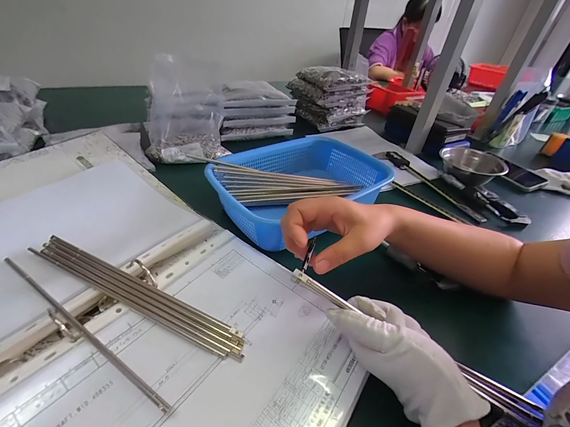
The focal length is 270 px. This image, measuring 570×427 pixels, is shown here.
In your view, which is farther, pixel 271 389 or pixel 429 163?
pixel 429 163

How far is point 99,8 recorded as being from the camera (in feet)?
4.196

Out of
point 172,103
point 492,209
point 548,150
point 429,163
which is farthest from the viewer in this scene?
point 548,150

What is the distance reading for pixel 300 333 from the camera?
0.878ft

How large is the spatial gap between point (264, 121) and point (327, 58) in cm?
143.1

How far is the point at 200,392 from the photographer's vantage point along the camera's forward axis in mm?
222

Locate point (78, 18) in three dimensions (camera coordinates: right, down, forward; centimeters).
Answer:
(-101.7, -96.3, 131.2)

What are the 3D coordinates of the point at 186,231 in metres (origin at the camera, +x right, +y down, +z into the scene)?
(-0.135, 0.024, 0.363)

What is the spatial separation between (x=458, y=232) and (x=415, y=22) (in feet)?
4.969

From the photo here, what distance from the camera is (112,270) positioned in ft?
0.986

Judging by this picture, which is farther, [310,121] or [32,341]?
[310,121]

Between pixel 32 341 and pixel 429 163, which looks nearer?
pixel 32 341

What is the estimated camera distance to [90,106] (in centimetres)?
92.5

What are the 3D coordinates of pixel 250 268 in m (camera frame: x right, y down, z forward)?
(-0.043, 0.068, 0.328)

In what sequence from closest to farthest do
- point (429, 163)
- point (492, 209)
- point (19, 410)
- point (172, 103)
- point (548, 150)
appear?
point (19, 410), point (492, 209), point (172, 103), point (429, 163), point (548, 150)

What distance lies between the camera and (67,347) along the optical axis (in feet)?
0.778

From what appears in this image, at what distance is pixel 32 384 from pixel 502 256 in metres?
0.464

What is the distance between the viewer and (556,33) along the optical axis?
155.0cm

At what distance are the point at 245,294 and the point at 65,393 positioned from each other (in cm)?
16.5

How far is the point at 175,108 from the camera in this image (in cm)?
55.2

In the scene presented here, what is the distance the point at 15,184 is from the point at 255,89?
1.602ft

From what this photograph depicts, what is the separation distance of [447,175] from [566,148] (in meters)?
0.384

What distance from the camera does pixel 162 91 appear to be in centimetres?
51.9
